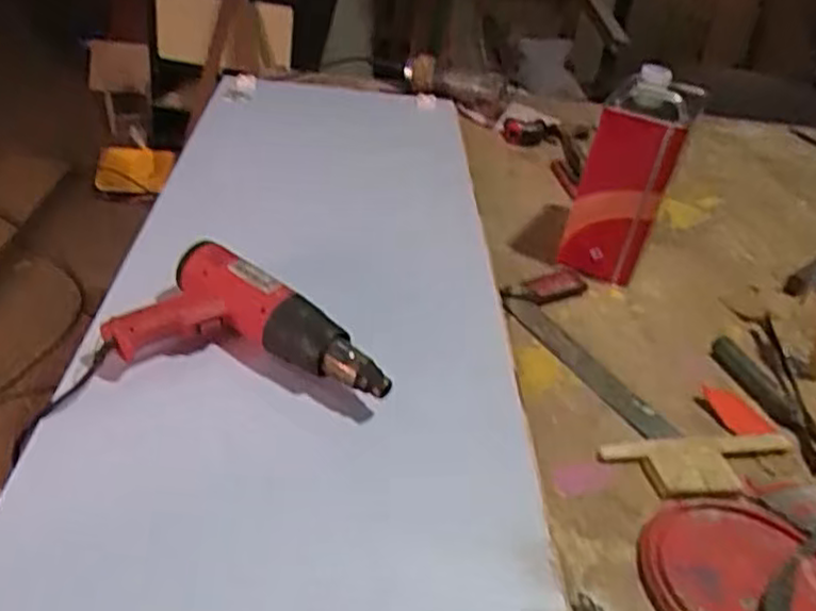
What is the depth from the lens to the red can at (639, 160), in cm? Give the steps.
Opposite edges: (669, 69), (583, 275)
Actual size across the view ≈ 30.2 cm
Size in the image = √((669 - 583)² + (275 - 69)²) = 223 px
Focal length ≈ 750 px
Depth = focal length · actual size / size in the image = 750 · 30.2 / 223 = 101.6 cm
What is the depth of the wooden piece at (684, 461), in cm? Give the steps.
Opposite edges: (597, 457), (795, 447)
Actual size across the view ≈ 20.0 cm
Size in the image = √((795 - 597)² + (457 - 447)²) = 198 px
Depth = focal length · actual size / size in the image = 750 · 20.0 / 198 = 75.8 cm
